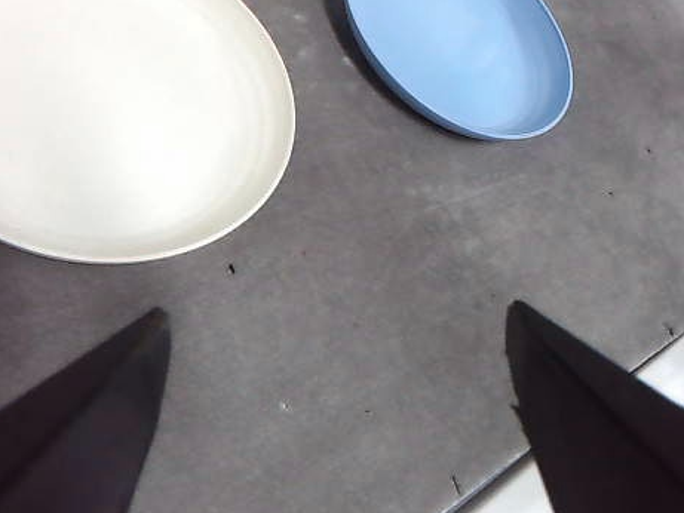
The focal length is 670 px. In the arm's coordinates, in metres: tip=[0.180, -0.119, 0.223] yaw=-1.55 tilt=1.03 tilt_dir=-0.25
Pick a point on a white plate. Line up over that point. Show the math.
White plate: at (79, 89)
Going straight down, the gripper lands at: (138, 502)
Error right in the picture: about -0.065 m
Error up in the picture: about 0.187 m
Picture right, in the arm's axes = (cos(yaw), sin(yaw)) = (cos(-1.55), sin(-1.55)) = (0.021, -1.000)
Picture up, in the arm's axes = (-sin(yaw), cos(yaw)) = (1.000, 0.021)
Move = error right * picture right + error up * picture up = -0.065 * (0.021, -1.000) + 0.187 * (1.000, 0.021) = (0.186, 0.069) m
New position = tip + move = (0.180, -0.119) + (0.186, 0.069) = (0.366, -0.050) m
Distance to move = sqrt(0.186^2 + 0.069^2) = 0.198 m
Lined up already (within 0.02 m)? 0.198 >= 0.02, so no
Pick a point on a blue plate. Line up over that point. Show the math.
Blue plate: at (459, 27)
Going straight down, the gripper lands at: (138, 502)
Error right in the picture: about 0.186 m
Error up in the picture: about 0.345 m
Picture right, in the arm's axes = (cos(yaw), sin(yaw)) = (cos(-1.55), sin(-1.55)) = (0.021, -1.000)
Picture up, in the arm's axes = (-sin(yaw), cos(yaw)) = (1.000, 0.021)
Move = error right * picture right + error up * picture up = 0.186 * (0.021, -1.000) + 0.345 * (1.000, 0.021) = (0.349, -0.179) m
New position = tip + move = (0.180, -0.119) + (0.349, -0.179) = (0.529, -0.298) m
Distance to move = sqrt(0.349^2 + (-0.179)^2) = 0.392 m
Lined up already (within 0.02 m)? 0.392 >= 0.02, so no
